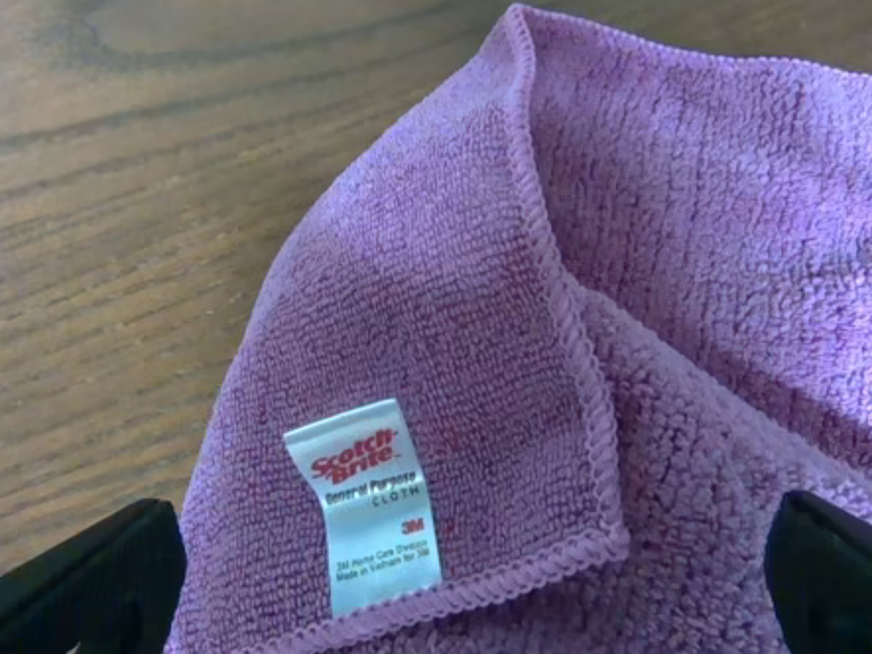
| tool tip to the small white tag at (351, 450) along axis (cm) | 2 |
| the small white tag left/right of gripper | left |
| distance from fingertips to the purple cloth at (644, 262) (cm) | 9 |
